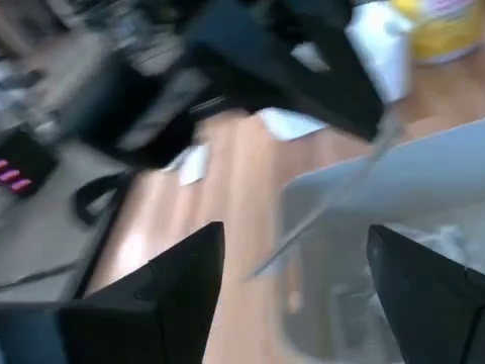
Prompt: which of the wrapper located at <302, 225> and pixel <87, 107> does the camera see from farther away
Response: wrapper located at <302, 225>

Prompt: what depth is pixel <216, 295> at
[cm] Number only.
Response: 9.6

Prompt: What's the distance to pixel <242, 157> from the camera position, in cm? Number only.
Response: 47.7

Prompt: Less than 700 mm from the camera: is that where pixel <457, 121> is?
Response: Yes

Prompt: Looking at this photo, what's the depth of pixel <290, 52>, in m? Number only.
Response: 0.116

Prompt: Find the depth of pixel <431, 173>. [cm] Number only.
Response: 24.0

